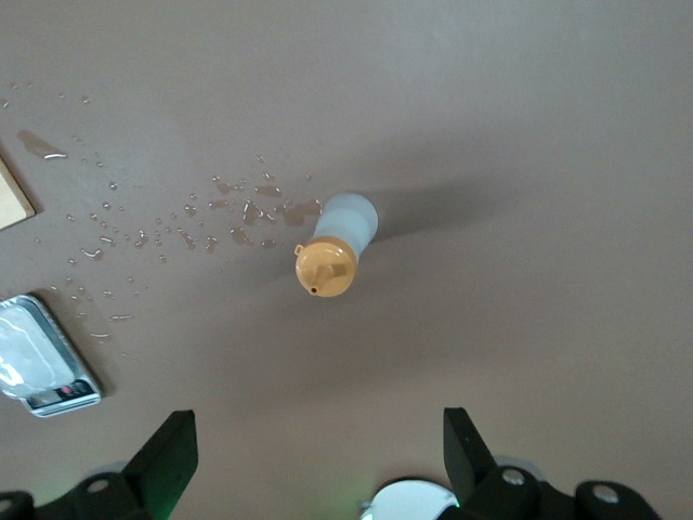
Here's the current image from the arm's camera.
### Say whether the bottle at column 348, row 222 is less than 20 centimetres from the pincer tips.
No

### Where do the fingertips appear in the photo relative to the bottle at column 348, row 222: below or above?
Below

